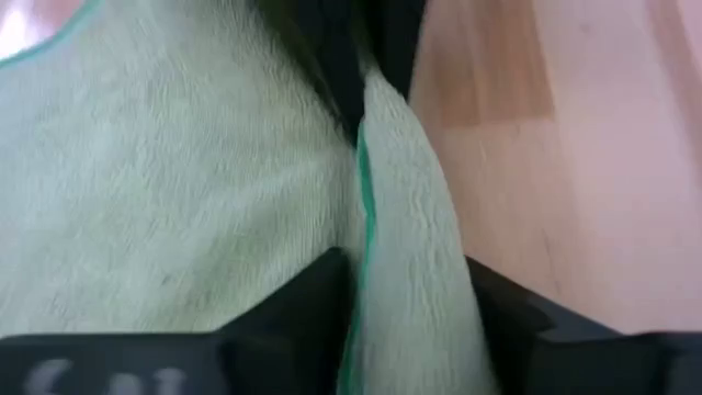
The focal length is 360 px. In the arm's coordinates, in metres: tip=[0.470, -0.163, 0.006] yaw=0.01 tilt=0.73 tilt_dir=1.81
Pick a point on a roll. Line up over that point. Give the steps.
Roll: at (406, 273)
Where the gripper would land: (386, 263)
Gap right in the picture ≈ 0.007 m
Gap up in the picture ≈ -0.006 m
Picture right, in the arm's axes = (cos(yaw), sin(yaw)) = (cos(0.01), sin(0.01)) = (1.000, 0.010)
Picture up, in the arm's axes = (-sin(yaw), cos(yaw)) = (-0.010, 1.000)
Move = gap right × picture right + gap up × picture up = 0.007 × (1.000, 0.010) + (-0.006) × (-0.010, 1.000) = (0.007, -0.006) m
New position = tip + move = (0.470, -0.163) + (0.007, -0.006) = (0.477, -0.169) m
Length of the move = √(0.007² + (-0.006)²) = 0.009 m
Lined up already (within 0.02 m)? 0.009 < 0.02, so yes
